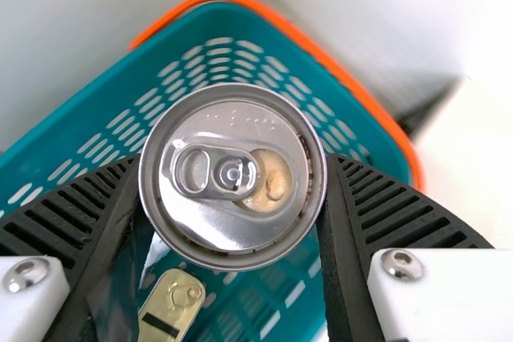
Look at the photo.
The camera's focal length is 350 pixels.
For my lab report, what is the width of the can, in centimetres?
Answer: 5.7 centimetres
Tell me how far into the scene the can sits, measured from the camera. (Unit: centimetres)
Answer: 10.5 centimetres
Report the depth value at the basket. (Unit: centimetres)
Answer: 35.8 centimetres
